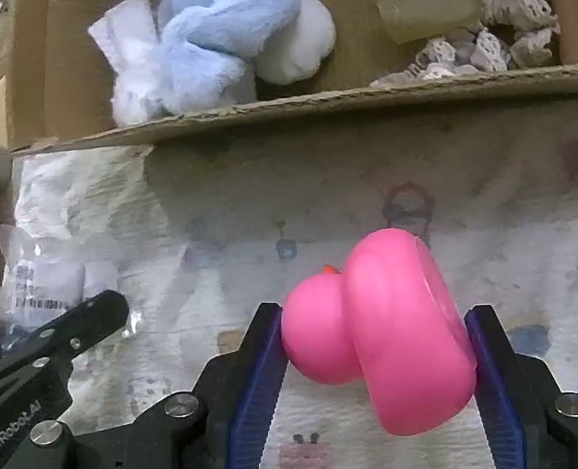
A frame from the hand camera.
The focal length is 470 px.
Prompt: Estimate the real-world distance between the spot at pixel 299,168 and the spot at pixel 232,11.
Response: Roughly 7.6 cm.

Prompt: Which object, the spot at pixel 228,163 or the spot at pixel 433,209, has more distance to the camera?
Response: The spot at pixel 228,163.

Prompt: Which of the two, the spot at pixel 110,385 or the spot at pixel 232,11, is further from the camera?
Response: The spot at pixel 110,385.

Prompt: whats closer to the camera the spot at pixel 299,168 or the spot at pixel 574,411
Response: The spot at pixel 574,411.

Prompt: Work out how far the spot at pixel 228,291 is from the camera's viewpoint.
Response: Roughly 21.7 cm.

